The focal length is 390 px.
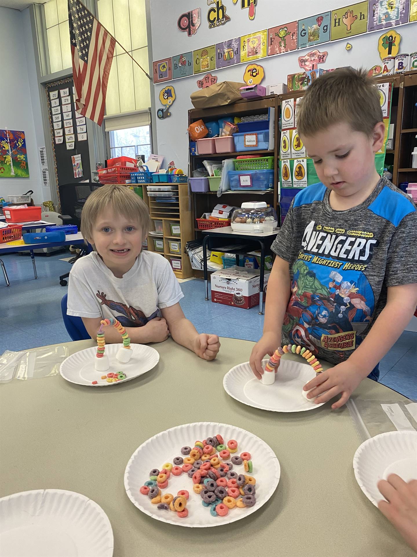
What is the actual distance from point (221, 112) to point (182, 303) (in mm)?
1800

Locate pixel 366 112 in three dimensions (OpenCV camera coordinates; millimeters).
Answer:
(318, -332, 786)

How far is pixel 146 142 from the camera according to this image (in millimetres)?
5055

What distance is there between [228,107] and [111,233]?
114 inches

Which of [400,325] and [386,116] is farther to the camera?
[386,116]

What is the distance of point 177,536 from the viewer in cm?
48

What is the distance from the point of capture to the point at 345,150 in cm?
79

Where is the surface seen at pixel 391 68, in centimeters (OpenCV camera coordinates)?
(131, -150, 280)

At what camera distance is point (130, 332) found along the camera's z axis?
107 cm

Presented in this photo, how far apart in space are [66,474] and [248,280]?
2.67 m

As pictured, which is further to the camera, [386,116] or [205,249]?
[205,249]

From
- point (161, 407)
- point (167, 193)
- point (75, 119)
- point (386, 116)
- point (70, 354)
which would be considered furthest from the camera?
point (75, 119)

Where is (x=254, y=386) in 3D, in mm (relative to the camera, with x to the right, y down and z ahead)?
(95, 225, 812)

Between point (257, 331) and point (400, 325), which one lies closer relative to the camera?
point (400, 325)

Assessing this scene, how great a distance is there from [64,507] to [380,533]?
40 centimetres

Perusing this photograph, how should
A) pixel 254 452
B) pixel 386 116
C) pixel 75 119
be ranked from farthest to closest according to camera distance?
pixel 75 119 > pixel 386 116 > pixel 254 452

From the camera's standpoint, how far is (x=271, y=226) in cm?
324

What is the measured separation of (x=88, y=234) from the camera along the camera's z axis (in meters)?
1.15

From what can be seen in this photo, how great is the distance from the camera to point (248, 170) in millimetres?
3568

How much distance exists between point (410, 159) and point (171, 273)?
238 cm

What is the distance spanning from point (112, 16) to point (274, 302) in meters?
5.40

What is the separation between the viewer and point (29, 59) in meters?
6.23

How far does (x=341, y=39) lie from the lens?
3.05 metres
